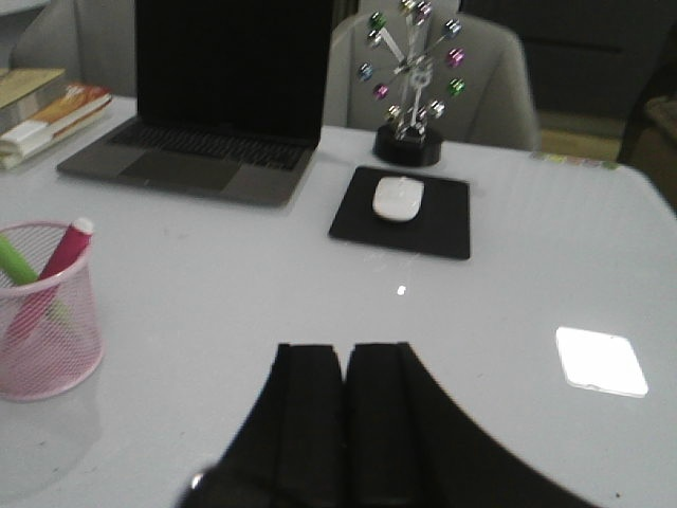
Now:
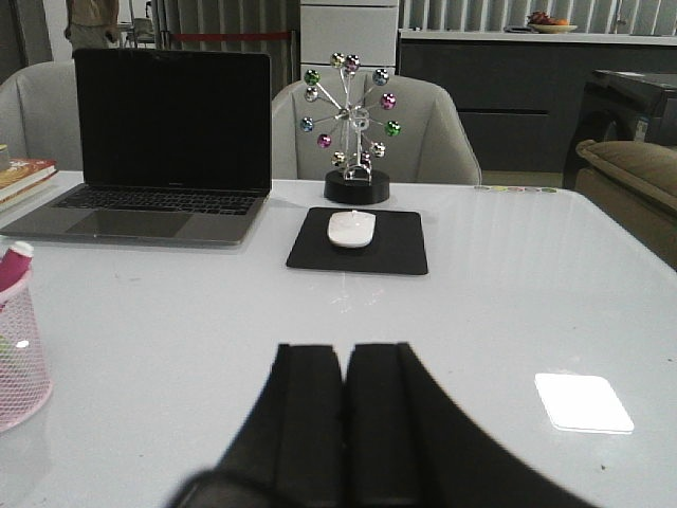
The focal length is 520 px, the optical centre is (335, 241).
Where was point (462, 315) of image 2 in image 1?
[500, 312]
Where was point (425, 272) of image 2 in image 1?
[467, 256]
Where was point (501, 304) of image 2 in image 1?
[542, 302]
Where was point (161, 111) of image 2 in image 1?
[215, 50]
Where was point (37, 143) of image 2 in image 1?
[92, 62]
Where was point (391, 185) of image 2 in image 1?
[444, 146]
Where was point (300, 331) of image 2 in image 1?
[337, 313]
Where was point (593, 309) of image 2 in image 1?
[637, 319]
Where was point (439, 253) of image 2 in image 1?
[485, 234]
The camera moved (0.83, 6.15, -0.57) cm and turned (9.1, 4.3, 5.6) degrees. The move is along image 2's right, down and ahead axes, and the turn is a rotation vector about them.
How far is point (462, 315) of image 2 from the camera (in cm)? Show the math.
In image 1: (500, 312)
Lens distortion: small
With the camera's turn undone = (500, 312) rotated by (-9.1, -4.3, -5.6) degrees = (473, 381)
Disparity in y = 381 - 315 = 66 px
Pixels from centre = 381 - 241 = 140 px
Depth = (focal length * move down - pixels from centre * move ahead) / disparity = (520 * 6.15 - 140 * (-0.57)) / 66 = (3198 - (-79.8)) / 66 = 3277.8 / 66 = 49.7 cm
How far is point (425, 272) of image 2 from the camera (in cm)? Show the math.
In image 1: (467, 256)
Lens distortion: small
With the camera's turn undone = (467, 256) rotated by (-9.1, -4.3, -5.6) degrees = (433, 328)
Disparity in y = 328 - 272 = 56 px
Pixels from centre = 328 - 241 = 87 px
Depth = (focal length * move down - pixels from centre * move ahead) / disparity = (520 * 6.15 - 87 * (-0.57)) / 56 = (3198 - (-49.59)) / 56 = 3247.59 / 56 = 58.0 cm
